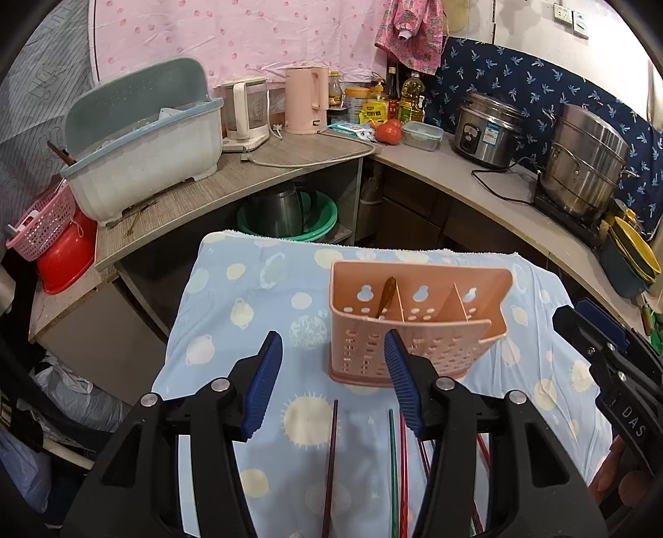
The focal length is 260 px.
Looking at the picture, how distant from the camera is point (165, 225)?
1.345ft

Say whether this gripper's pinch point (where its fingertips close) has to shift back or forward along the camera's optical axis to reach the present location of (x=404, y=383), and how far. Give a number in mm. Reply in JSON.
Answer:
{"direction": "back", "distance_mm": 42}

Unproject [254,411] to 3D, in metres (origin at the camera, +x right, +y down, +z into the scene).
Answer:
(-0.026, 0.048, 0.074)

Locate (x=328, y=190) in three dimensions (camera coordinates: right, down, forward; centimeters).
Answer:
(-1.3, -28.9, 91.8)

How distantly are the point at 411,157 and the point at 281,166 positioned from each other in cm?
42.2

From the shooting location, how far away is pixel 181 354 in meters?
0.29

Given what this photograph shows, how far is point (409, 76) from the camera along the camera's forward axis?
0.82m

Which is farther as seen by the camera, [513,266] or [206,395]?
[513,266]

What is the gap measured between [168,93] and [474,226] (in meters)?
0.95

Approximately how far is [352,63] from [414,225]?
795 mm

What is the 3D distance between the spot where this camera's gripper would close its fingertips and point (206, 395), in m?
0.07

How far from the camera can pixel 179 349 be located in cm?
29.3

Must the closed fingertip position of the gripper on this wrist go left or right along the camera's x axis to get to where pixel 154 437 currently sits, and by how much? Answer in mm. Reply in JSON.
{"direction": "left", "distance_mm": 51}

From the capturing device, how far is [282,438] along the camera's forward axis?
235 mm

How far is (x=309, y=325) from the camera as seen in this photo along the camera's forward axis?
1.125 ft

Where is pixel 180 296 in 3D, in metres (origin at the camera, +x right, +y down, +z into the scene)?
(-0.488, 0.090, 0.715)

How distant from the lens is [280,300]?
366mm

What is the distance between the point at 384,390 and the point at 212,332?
242 millimetres

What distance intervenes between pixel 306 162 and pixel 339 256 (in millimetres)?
318

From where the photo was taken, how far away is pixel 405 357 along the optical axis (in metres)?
0.10

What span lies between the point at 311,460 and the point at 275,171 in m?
0.56

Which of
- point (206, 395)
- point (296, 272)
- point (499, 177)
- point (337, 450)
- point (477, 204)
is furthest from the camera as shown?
point (499, 177)

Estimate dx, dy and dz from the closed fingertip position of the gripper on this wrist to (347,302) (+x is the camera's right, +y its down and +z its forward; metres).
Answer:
(0.016, 0.000, 0.128)

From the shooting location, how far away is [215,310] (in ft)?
1.13

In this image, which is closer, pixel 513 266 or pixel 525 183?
pixel 513 266

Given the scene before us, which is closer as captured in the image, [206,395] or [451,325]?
[206,395]

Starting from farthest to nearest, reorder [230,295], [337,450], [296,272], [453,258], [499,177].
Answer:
[499,177], [453,258], [296,272], [230,295], [337,450]
